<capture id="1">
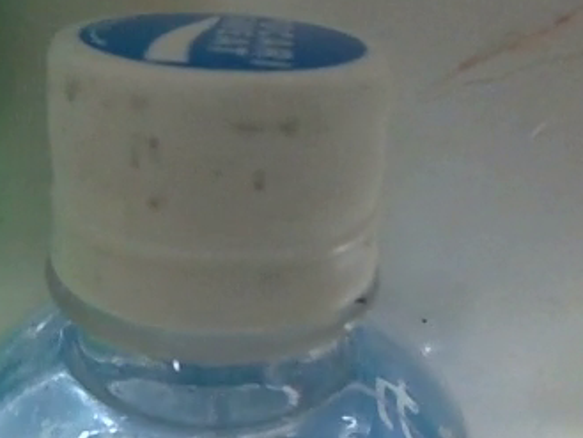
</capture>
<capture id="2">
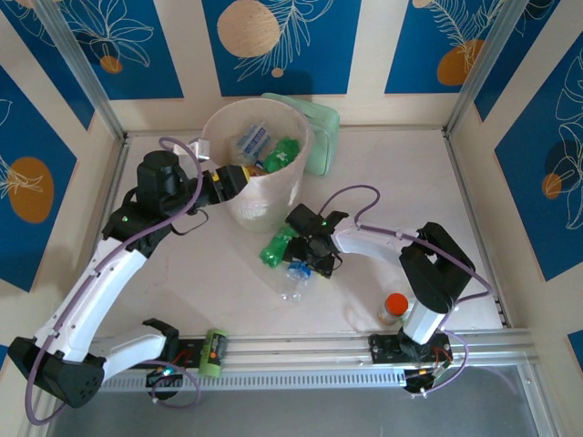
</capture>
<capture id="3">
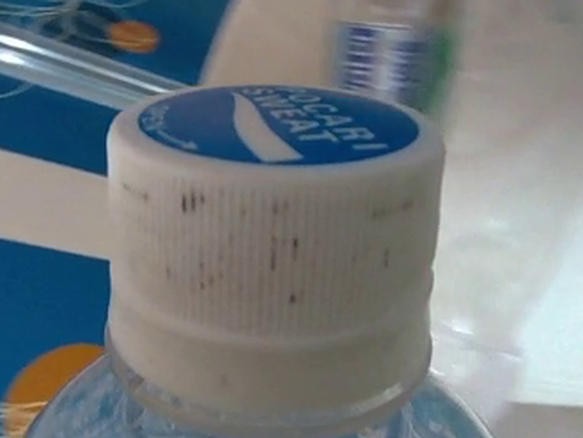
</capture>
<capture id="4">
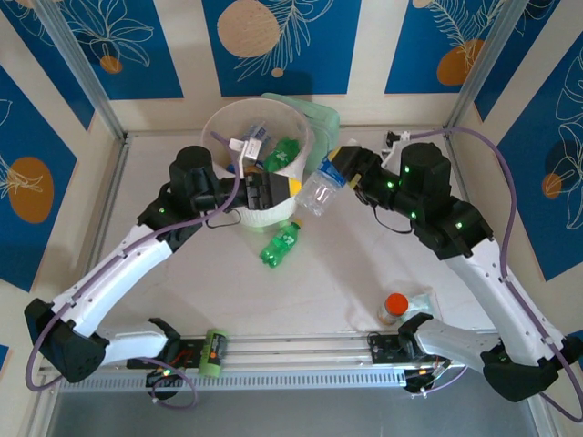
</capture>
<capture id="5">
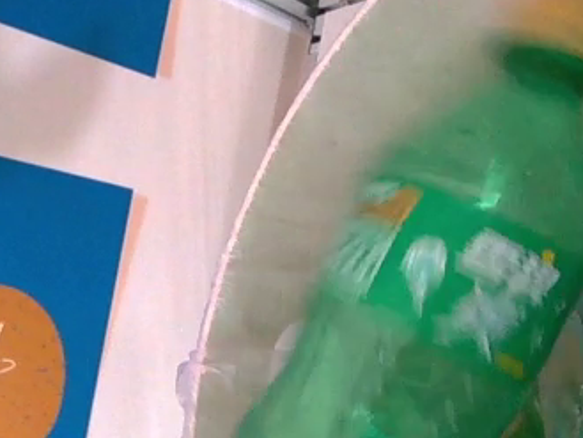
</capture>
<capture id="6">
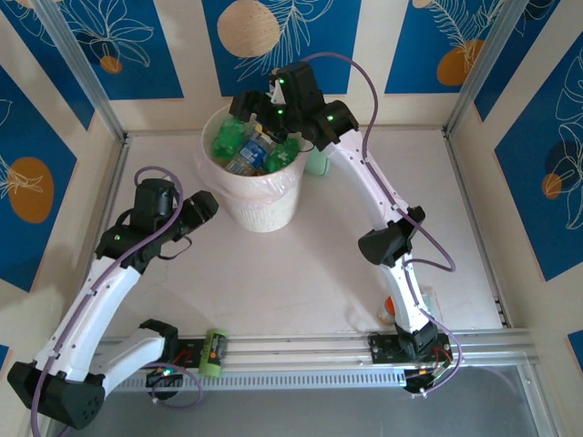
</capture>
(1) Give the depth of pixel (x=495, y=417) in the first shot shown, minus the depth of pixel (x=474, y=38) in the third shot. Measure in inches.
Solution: -4.7
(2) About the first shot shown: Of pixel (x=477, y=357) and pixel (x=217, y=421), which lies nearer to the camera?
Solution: pixel (x=217, y=421)
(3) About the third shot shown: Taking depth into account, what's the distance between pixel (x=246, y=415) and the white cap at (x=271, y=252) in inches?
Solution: 0.7
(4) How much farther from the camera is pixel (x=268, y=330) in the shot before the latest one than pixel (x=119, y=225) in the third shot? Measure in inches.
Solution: 5.9
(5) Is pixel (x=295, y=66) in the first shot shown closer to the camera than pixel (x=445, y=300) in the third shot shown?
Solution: yes
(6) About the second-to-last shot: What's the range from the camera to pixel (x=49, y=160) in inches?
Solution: 23.5
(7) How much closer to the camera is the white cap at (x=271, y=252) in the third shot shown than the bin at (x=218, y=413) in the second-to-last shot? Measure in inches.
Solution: 5.6
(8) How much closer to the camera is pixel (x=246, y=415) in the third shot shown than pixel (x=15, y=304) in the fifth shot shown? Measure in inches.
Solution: 20.2
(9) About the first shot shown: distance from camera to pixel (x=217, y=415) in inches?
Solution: 3.3
